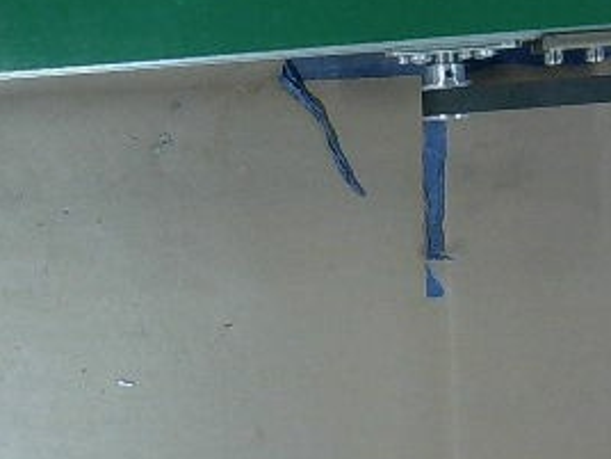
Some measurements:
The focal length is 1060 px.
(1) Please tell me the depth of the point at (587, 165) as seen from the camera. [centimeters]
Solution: About 45.4 cm.
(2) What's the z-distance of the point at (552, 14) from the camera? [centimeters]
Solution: About 38.0 cm.
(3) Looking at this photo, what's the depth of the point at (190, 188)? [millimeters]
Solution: About 462 mm.
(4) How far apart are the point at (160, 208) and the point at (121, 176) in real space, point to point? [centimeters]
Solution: About 2.2 cm.
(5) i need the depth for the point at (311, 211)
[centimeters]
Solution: About 46.1 cm.
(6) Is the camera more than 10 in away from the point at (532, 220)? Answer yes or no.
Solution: Yes.
